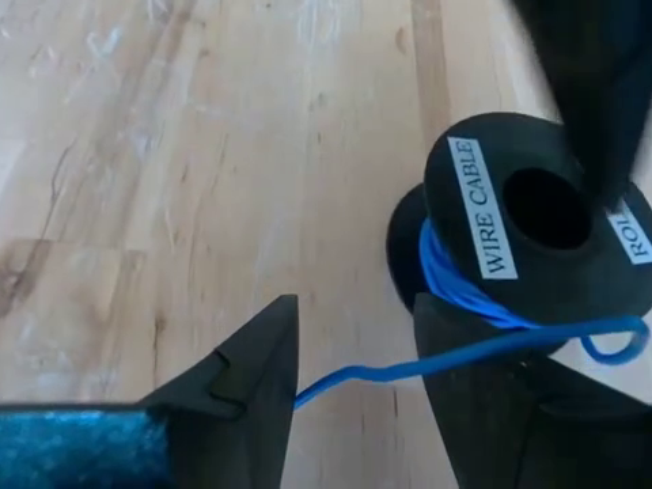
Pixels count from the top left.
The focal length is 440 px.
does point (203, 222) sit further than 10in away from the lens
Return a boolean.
false
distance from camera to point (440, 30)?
~19.9cm
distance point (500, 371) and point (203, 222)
~9.5cm
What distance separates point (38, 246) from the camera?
~11.9cm
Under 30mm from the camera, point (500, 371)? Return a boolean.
false
